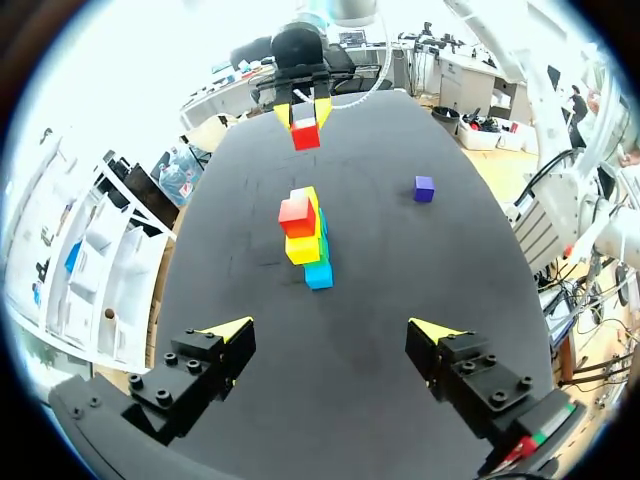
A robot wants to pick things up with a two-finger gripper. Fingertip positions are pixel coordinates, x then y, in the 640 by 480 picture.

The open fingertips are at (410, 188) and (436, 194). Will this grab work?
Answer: Yes

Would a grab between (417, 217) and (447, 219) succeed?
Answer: No

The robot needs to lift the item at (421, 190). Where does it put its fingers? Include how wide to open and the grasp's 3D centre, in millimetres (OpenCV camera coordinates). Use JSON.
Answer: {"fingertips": [[407, 191], [436, 194]], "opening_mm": 53, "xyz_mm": [159, -88, 327]}

